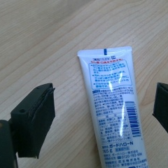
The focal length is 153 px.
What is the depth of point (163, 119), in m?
0.092
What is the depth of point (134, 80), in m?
0.160
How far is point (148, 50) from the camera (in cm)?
18.4
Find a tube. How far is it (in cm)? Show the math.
Location: (112, 105)
Opposite edges: (91, 112), (138, 105)
Apparent span = sqrt((138 - 91)^2 + (112 - 105)^2) = 48 px
True span ≈ 4.5 cm
Distance from the camera = focal length * true span / apparent span = 153 * 4.5 / 48 = 14.3 cm
